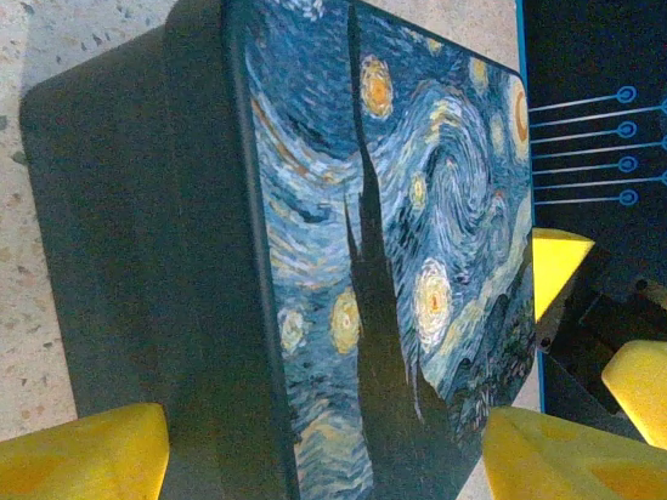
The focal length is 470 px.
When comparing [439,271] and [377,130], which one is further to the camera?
[439,271]

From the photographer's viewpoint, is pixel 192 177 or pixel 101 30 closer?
pixel 192 177

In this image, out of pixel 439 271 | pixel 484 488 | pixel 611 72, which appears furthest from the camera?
pixel 611 72

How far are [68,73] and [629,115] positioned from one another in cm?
56.8

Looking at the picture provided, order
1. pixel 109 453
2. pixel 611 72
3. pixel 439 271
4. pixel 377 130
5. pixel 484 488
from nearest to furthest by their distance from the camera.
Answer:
1. pixel 109 453
2. pixel 377 130
3. pixel 439 271
4. pixel 484 488
5. pixel 611 72

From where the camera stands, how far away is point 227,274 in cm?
7.1

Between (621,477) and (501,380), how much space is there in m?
0.104

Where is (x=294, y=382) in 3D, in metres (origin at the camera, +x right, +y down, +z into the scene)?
(-0.006, 0.021, 0.073)

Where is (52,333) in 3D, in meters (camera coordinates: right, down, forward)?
(-0.070, 0.021, 0.115)

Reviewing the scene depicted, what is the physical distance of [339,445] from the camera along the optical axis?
84 millimetres

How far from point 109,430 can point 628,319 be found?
23.9cm

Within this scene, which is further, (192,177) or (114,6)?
(114,6)

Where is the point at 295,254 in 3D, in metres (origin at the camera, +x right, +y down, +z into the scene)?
(-0.006, 0.001, 0.074)

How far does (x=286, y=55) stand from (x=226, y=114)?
0.015m

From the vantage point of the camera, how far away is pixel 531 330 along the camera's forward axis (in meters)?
0.209

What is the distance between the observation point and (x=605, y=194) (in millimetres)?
542

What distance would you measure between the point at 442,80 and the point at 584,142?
0.497 m

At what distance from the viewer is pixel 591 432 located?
0.077 m

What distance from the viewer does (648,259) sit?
20.96 inches

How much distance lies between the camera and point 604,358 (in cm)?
22.8

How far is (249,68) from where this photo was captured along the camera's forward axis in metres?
0.066

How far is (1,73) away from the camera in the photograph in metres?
0.106

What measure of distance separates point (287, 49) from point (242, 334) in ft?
0.144
